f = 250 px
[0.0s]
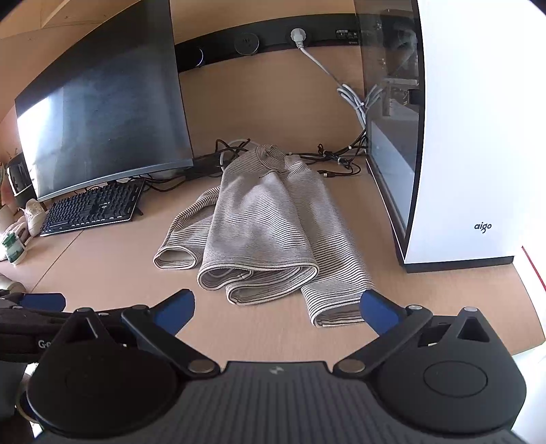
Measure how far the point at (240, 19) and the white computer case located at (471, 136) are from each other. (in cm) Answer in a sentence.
The vector from the point at (240, 19) to the white computer case located at (471, 136) has a length of 55.1 centimeters.
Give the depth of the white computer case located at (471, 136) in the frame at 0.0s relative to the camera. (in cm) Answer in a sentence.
The white computer case located at (471, 136) in the frame at 0.0s appears at a camera distance of 19.5 centimeters.
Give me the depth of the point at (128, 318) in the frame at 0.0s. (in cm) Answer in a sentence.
From where the picture was taken, the point at (128, 318) in the frame at 0.0s is about 7.3 centimeters away.
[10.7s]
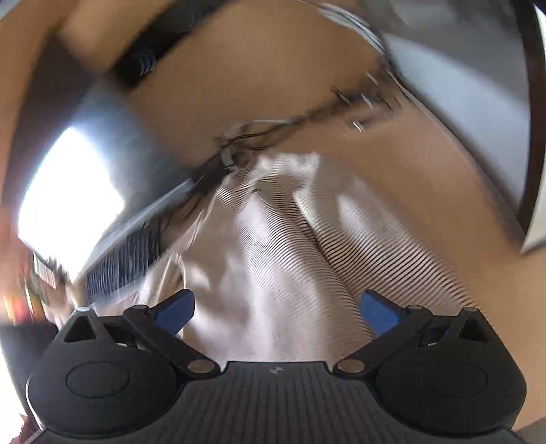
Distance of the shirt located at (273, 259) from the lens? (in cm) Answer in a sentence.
From the viewpoint of this photo, the shirt located at (273, 259) is 28.8 centimeters away.
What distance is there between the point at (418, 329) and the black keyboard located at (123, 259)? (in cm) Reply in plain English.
Straight-line distance, the point at (418, 329) to the black keyboard located at (123, 259): 63.0 centimeters.
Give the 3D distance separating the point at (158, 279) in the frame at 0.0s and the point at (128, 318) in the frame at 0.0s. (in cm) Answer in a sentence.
Between the point at (158, 279) in the frame at 0.0s and the point at (128, 318) in the frame at 0.0s, the distance is 34.5 centimeters.
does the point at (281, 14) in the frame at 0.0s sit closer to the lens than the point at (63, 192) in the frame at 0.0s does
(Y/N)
Y
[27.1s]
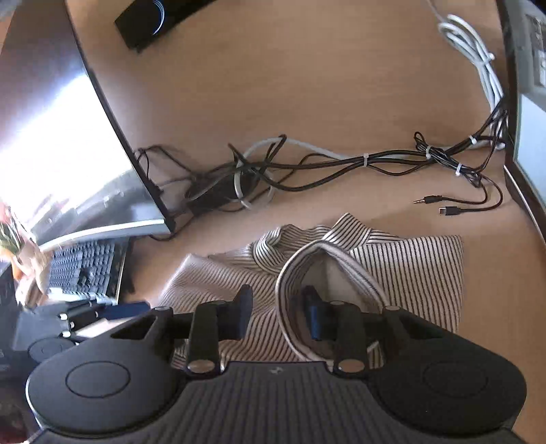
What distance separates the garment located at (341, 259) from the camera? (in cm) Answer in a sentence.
The garment located at (341, 259) appears at a camera distance of 14.2 centimeters.
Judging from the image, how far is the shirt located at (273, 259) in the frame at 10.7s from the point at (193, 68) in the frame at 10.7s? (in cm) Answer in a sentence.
The point at (193, 68) in the frame at 10.7s lies at a distance from the shirt located at (273, 259) in the frame at 10.7s of about 40.1 centimeters.
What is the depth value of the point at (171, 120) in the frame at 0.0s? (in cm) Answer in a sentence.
From the lens, the point at (171, 120) in the frame at 0.0s is about 44.8 centimeters away.
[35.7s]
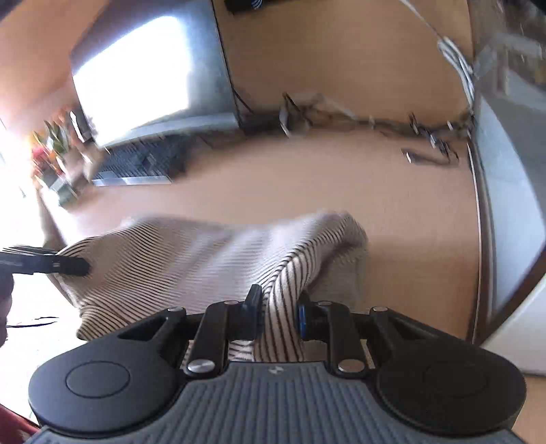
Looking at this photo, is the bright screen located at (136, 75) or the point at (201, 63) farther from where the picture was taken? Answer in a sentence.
From the camera's viewpoint, the farther of the bright screen located at (136, 75) and the point at (201, 63) is the bright screen located at (136, 75).
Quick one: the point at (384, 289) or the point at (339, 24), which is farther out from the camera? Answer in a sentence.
Of the point at (339, 24) and the point at (384, 289), the one farther from the camera is the point at (339, 24).
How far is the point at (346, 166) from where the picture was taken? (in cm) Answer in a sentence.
The range from the camera to the point at (346, 166) is 40.1 centimeters.
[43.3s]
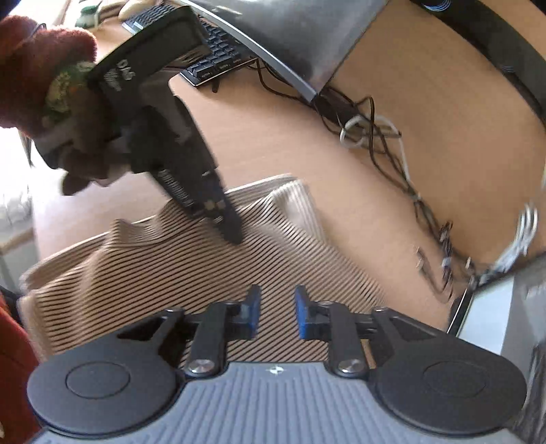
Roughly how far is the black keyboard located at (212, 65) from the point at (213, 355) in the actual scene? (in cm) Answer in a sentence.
The distance of the black keyboard located at (212, 65) from the point at (213, 355) is about 43.7 centimeters.
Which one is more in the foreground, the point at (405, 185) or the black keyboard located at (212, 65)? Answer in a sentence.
From the camera's viewpoint, the closer of the point at (405, 185) and the black keyboard located at (212, 65) is the black keyboard located at (212, 65).
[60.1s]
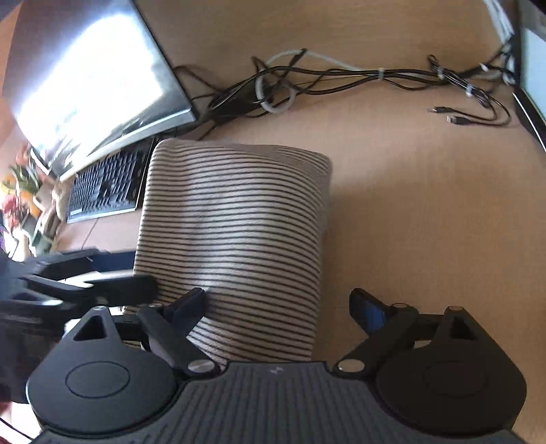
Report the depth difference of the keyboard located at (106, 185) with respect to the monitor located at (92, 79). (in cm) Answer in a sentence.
Relative to the camera, the keyboard located at (106, 185) is deeper than the monitor located at (92, 79) by 17.9 centimeters.
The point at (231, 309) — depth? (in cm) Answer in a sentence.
The estimated depth of the point at (231, 309) from the camera is 12.4 centimeters.
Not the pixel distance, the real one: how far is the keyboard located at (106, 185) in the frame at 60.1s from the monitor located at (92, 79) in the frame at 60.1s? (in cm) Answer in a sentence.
Taking depth into account, the keyboard located at (106, 185) in the frame at 60.1s and the monitor located at (92, 79) in the frame at 60.1s are 23.0 centimeters apart.
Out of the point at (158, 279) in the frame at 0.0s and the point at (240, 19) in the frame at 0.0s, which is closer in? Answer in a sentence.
Between the point at (158, 279) in the frame at 0.0s and the point at (240, 19) in the frame at 0.0s, the one closer to the camera is the point at (158, 279) in the frame at 0.0s.
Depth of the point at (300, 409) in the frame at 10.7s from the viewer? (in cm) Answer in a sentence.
From the lens, the point at (300, 409) in the frame at 10.7s is about 4.2 centimeters away.
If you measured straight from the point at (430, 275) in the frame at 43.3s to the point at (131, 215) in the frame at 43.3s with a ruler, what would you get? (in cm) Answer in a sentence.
Going straight from the point at (430, 275) in the frame at 43.3s to the point at (131, 215) in the frame at 43.3s covers 44.4 centimeters.
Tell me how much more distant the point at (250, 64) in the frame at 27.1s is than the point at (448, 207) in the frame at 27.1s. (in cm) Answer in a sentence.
With the point at (448, 207) in the frame at 27.1s set to zero depth, the point at (250, 64) in the frame at 27.1s sits at 4.9 centimeters.
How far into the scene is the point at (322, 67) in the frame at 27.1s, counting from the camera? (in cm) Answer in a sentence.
The point at (322, 67) in the frame at 27.1s sits 27.0 centimeters from the camera.
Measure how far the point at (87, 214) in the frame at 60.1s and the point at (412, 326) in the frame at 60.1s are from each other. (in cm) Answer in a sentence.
distance from the point at (87, 214) in the frame at 60.1s to the point at (412, 326) in the frame at 60.1s is roughly 60.5 centimeters
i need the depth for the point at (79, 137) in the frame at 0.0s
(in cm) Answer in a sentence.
Looking through the camera, the point at (79, 137) in the frame at 0.0s is about 46.2 centimeters away.
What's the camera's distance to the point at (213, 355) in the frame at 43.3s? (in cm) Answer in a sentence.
The range from the camera to the point at (213, 355) in the frame at 43.3s is 6.3 centimeters.
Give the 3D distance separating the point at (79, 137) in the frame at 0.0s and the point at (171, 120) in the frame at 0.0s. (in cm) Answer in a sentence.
The actual distance between the point at (79, 137) in the frame at 0.0s and the point at (171, 120) in the frame at 0.0s is close to 26.8 centimeters.
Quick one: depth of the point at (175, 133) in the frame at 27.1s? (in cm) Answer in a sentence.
Looking through the camera, the point at (175, 133) in the frame at 27.1s is about 36.0 centimeters away.
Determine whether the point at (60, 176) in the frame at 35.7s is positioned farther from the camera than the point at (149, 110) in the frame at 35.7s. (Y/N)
Y
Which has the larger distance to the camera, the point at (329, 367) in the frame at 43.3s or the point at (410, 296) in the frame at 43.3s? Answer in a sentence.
Of the point at (329, 367) in the frame at 43.3s and the point at (410, 296) in the frame at 43.3s, the camera is farther from the point at (410, 296) in the frame at 43.3s.
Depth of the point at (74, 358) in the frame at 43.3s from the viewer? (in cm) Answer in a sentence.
By my estimate, the point at (74, 358) in the frame at 43.3s is 4.7 centimeters from the camera.
